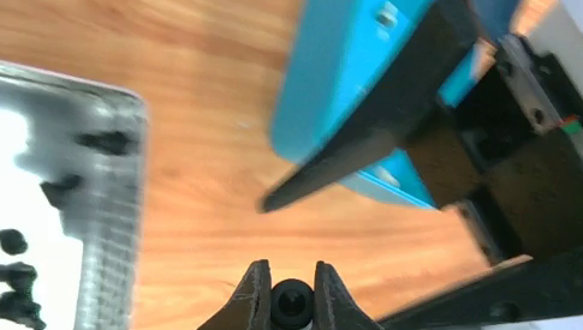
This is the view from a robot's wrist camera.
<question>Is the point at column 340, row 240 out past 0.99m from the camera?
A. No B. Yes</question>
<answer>A. No</answer>
